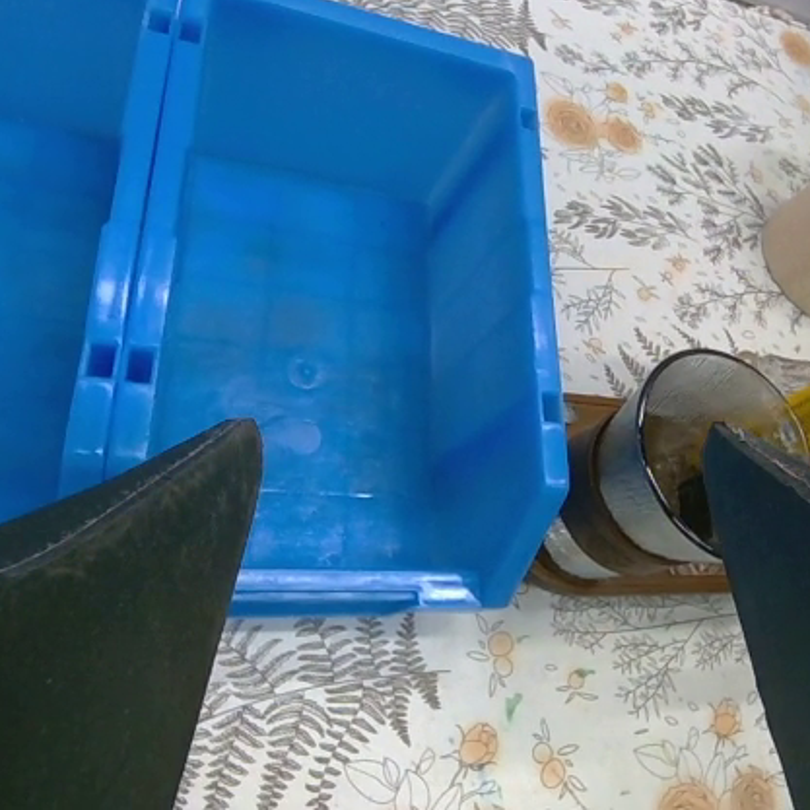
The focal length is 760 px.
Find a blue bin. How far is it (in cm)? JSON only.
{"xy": [342, 290], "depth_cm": 39.0}
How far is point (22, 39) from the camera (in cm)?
31.0
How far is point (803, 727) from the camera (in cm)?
10.5
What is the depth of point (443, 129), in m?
0.372
